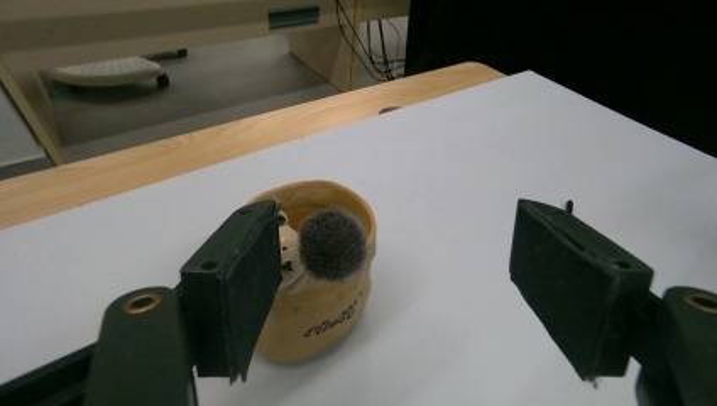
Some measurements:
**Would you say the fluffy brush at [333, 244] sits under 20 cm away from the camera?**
Yes

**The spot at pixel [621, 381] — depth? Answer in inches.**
9 in

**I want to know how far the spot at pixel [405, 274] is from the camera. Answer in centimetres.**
27 cm

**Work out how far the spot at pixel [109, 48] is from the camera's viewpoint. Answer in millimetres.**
1121 mm

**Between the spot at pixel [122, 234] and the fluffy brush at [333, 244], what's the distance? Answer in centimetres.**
23 cm

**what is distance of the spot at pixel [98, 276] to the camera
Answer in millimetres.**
247 mm

